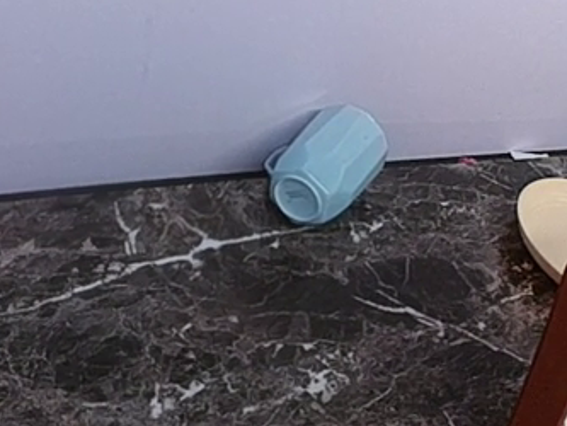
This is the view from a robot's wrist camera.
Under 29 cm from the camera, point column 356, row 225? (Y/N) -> N
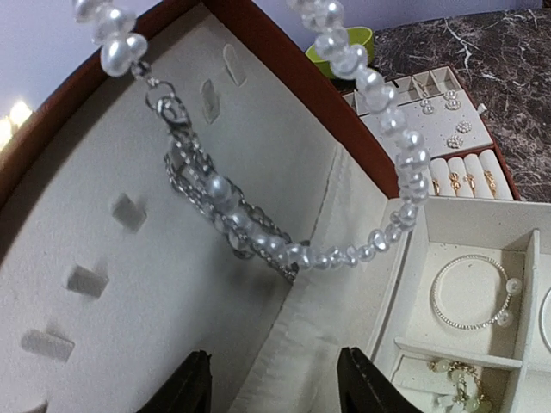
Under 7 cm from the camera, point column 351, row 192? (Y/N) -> N
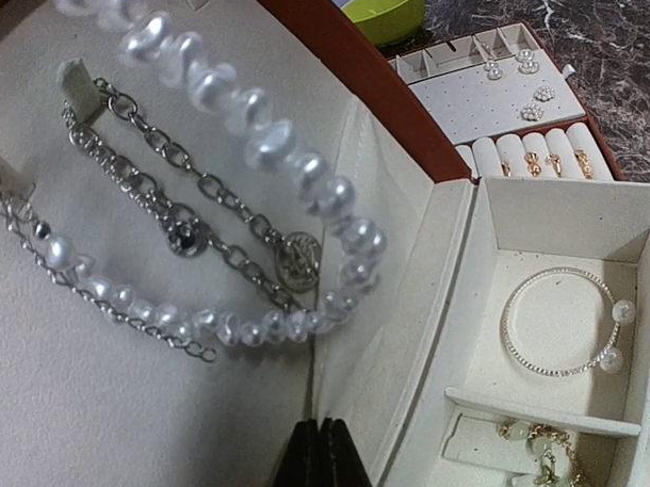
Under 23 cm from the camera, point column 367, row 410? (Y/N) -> Y
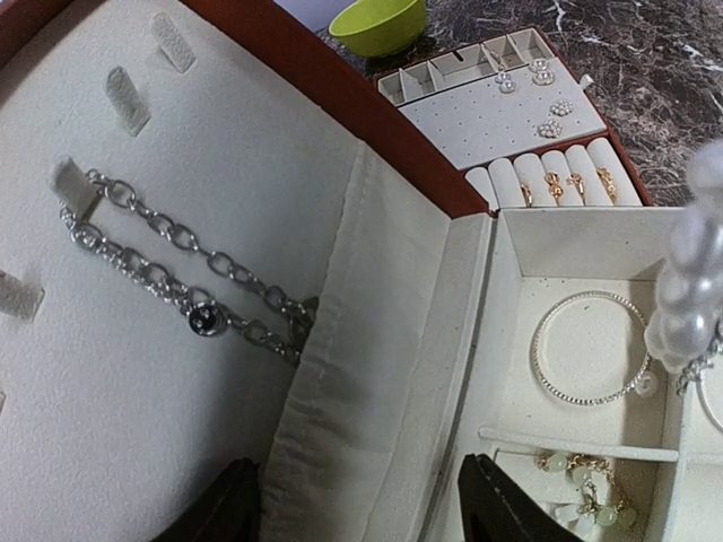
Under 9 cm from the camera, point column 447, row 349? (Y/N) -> N
